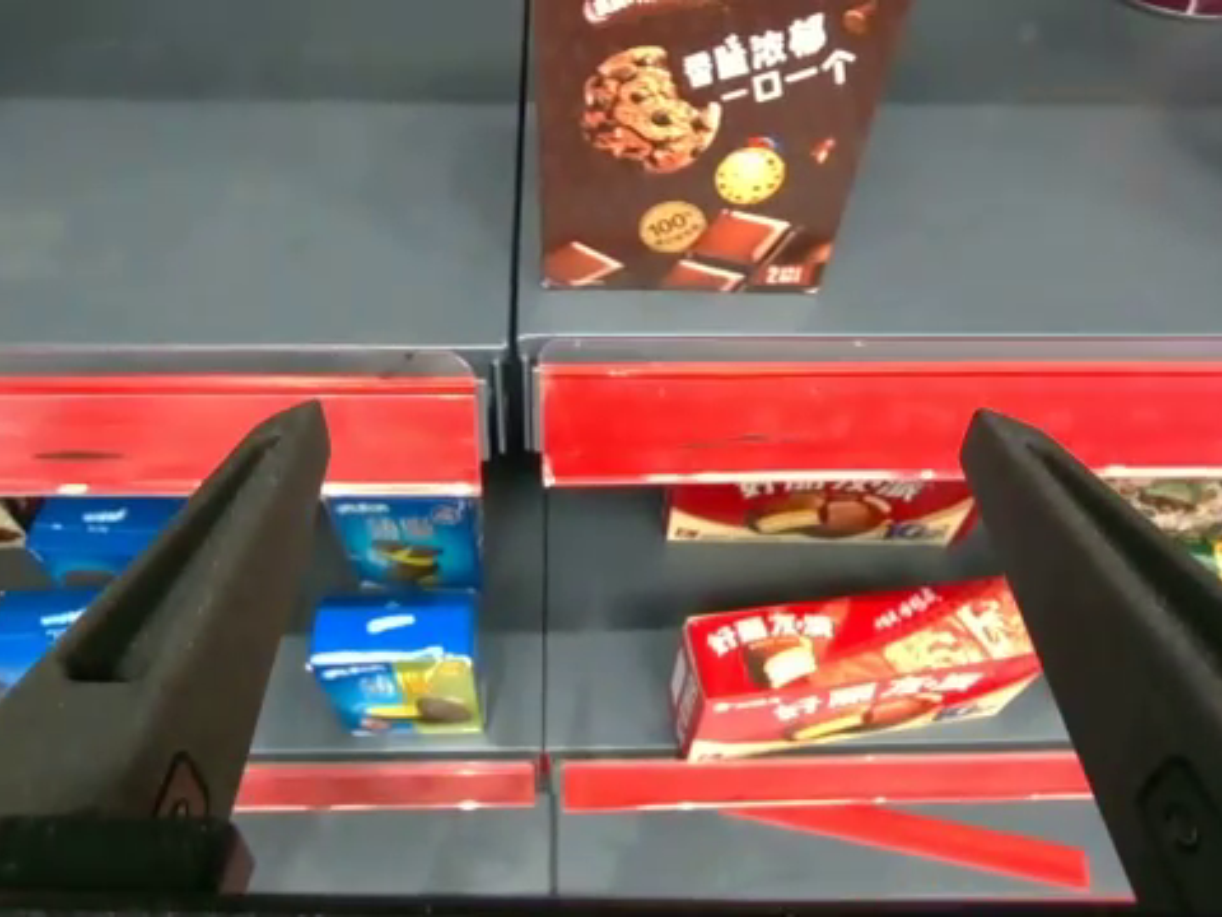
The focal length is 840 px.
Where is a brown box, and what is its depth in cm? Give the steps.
Position in the image: (706, 92)
Edge pixels: (540, 146), (861, 146)
Size in the image = 861 - 540 = 321 px
Physical size ≈ 8.9 cm
Depth = focal length * physical size / size in the image = 840 * 8.9 / 321 = 23.3 cm
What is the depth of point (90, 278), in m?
0.278
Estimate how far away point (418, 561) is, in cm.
59.7
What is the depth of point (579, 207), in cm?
24.9
